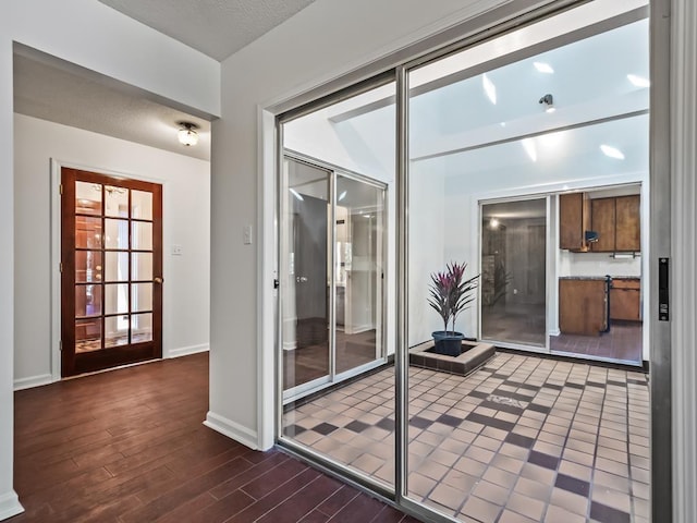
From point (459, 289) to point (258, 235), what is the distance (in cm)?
234

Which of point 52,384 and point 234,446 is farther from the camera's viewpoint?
point 52,384

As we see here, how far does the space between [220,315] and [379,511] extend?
154cm

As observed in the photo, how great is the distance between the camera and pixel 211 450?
2.17 m

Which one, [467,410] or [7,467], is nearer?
[7,467]

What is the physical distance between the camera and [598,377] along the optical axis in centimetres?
284

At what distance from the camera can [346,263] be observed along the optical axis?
11.2ft

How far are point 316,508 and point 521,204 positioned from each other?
385 cm

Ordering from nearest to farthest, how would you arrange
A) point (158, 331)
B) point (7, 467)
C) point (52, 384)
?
point (7, 467), point (52, 384), point (158, 331)

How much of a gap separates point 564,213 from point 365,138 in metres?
2.27

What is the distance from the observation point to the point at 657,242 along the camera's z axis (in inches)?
44.2

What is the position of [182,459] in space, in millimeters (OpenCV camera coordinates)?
(-974, 1159, 2070)

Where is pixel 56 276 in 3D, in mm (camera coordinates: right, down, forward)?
(-2832, 142, 3420)

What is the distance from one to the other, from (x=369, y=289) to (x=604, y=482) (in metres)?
2.16

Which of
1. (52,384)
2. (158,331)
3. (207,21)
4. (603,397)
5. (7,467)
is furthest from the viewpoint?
(158,331)

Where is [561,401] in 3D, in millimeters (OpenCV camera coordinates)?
(1669, 1097, 2768)

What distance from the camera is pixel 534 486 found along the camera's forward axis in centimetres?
183

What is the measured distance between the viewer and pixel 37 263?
10.9 feet

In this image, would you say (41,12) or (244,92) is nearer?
(41,12)

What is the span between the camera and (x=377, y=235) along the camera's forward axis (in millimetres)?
3396

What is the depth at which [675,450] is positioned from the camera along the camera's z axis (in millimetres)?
1059

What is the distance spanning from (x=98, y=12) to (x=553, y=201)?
4.20 metres

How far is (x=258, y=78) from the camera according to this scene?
2.24 meters
